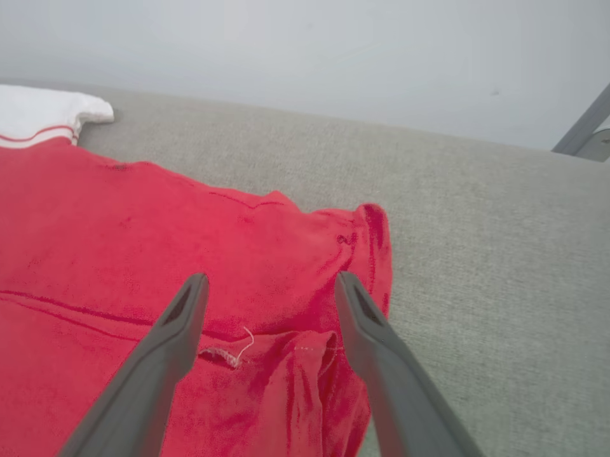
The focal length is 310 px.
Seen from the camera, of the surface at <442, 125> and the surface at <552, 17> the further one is the surface at <442, 125>.
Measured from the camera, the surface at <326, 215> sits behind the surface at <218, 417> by 0.067 m.
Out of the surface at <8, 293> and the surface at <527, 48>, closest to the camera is the surface at <8, 293>.
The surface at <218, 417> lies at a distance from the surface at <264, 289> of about 0.070 m.
